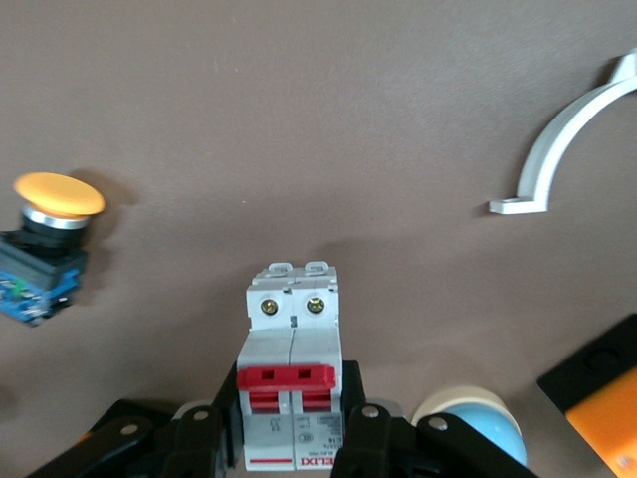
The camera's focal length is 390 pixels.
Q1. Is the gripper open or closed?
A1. Closed around an object

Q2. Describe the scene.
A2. Several parts are spread out on a plain grey-brown surface, seen from above. A white device with a red switch sits between black gripper fingers at the bottom, and a yellow-topped push button is on the left. A curved white piece is at the upper right, with a round light-blue and cream object and a black and orange item at the lower right.

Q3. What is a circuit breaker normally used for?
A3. It cuts off the electric current when there is an overload or short circuit.

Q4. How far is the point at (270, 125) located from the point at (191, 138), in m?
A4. 0.044m

